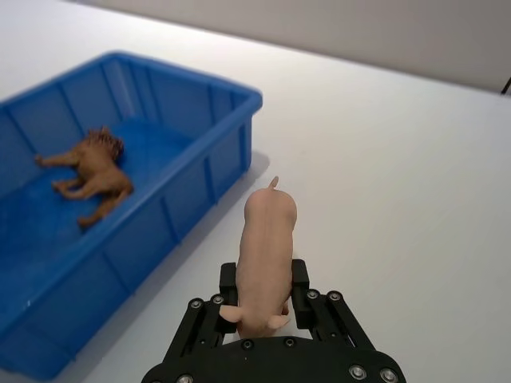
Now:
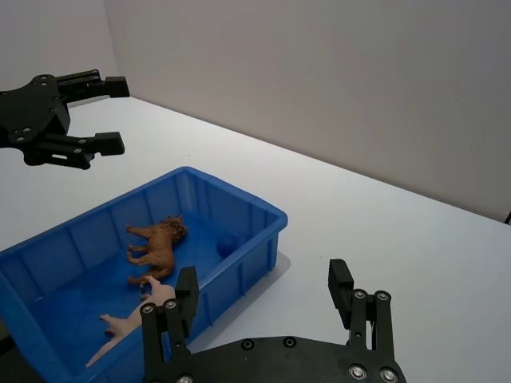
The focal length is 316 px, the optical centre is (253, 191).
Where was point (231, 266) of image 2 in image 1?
[193, 161]
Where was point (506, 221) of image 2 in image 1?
[503, 91]
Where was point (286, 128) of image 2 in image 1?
[242, 12]
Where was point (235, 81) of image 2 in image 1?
out of view
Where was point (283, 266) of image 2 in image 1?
[260, 165]
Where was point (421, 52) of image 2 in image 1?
out of view
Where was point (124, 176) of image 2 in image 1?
hidden
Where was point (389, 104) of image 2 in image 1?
out of view
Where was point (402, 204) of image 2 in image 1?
[388, 86]
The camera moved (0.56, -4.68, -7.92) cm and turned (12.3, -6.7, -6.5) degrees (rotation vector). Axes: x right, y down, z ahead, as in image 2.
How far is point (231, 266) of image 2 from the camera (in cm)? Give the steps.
Same point in image 1: (193, 161)
Lens distortion: small
Without the rotation = (193, 161) rotated by (-12.3, 6.7, 6.5) degrees = (231, 225)
Disparity in y = 225 - 266 = -41 px
Pixels from centre = 225 - 191 = 34 px
Depth = (focal length * move down - pixels from centre * move ahead) / disparity = (316 * (-4.68) - 34 * (-7.92)) / (-41) = (-1478.88 - (-269.28)) / (-41) = -1209.6 / (-41) = 29.5 cm
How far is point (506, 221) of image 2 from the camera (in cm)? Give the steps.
Same point in image 1: (503, 91)
Lens distortion: small
Without the rotation = (503, 91) rotated by (-12.3, 6.7, 6.5) degrees = (565, 188)
Disparity in x = 565 - 506 = 59 px
Pixels from centre = 565 - 253 = 312 px
Depth = (focal length * move right - pixels from centre * move ahead) / disparity = (316 * 0.56 - 312 * (-7.92)) / 59 = (176.96 - (-2471.04)) / 59 = 2648 / 59 = 44.9 cm
